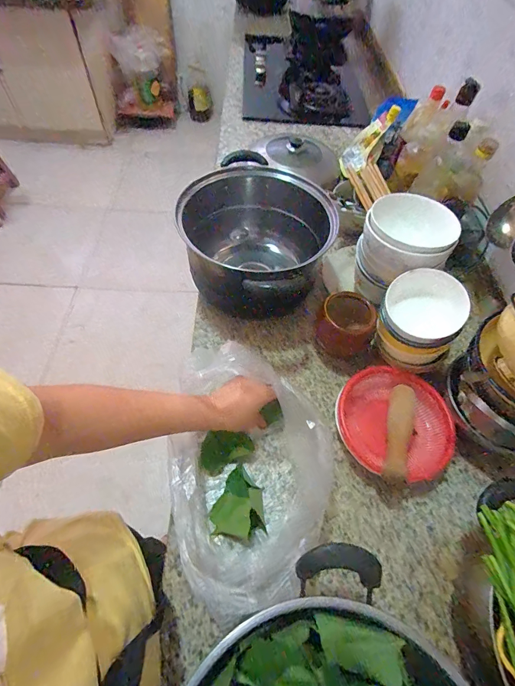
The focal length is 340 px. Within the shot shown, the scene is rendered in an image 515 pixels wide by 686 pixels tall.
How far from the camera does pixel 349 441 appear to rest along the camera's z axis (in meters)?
0.555

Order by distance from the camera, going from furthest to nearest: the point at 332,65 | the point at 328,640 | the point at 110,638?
the point at 332,65, the point at 328,640, the point at 110,638

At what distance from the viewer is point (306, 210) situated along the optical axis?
0.744m

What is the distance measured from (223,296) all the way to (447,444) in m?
0.463

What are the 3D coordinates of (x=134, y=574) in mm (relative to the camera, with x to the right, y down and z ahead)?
(-136, 256, 380)

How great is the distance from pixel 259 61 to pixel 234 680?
1.722m

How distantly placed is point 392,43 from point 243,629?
1830 millimetres

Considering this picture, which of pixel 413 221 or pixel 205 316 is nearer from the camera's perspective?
pixel 413 221

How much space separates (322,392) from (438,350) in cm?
20.0

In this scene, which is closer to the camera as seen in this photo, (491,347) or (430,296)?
(491,347)

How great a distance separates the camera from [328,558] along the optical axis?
0.371m

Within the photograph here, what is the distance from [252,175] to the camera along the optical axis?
2.225 feet

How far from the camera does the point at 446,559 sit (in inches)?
19.31

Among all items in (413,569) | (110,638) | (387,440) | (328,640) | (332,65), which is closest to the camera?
(110,638)

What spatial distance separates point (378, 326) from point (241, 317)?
258 millimetres

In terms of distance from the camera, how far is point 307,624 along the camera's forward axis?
36.7 centimetres

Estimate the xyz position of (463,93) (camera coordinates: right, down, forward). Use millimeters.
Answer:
(424, -513, 700)

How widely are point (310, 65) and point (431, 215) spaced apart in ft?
3.816

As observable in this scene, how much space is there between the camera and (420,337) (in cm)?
55.8

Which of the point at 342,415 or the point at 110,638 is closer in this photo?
the point at 110,638

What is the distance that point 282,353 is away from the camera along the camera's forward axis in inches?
25.69

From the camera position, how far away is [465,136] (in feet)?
2.128

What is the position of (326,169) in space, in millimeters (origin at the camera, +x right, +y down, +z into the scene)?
(224, -563, 1105)
